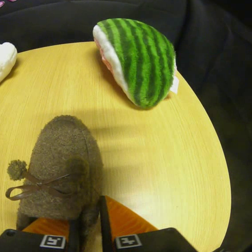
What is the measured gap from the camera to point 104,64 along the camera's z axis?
0.33m

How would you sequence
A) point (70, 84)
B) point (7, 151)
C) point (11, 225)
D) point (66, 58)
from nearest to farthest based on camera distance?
point (11, 225), point (7, 151), point (70, 84), point (66, 58)

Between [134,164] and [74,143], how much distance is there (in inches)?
3.72

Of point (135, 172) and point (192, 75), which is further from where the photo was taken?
point (192, 75)

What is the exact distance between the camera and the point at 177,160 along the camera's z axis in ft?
0.67

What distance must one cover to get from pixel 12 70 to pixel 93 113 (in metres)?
0.34

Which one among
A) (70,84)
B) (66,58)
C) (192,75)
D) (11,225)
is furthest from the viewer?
(192,75)

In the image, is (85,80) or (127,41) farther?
(85,80)

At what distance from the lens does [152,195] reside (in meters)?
0.17

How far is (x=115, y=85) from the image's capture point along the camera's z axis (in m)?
0.29

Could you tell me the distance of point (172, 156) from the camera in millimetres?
207

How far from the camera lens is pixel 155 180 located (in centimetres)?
18.3

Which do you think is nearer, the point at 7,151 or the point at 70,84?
the point at 7,151

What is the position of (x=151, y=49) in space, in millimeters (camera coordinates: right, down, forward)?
(48, -142, 203)

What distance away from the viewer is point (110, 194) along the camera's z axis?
0.17 metres

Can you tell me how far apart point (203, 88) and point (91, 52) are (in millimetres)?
541

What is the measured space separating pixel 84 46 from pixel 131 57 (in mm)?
315

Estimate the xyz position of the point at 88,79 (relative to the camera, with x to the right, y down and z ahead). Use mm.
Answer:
(-75, -117, 292)

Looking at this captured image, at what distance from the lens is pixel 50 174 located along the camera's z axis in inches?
4.09

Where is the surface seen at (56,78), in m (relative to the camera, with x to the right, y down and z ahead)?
(-0.150, -0.130, 0.289)

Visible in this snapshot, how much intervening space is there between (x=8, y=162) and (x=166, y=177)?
0.24 m

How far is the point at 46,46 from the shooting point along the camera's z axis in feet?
1.56

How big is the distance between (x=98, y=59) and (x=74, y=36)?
0.31 metres
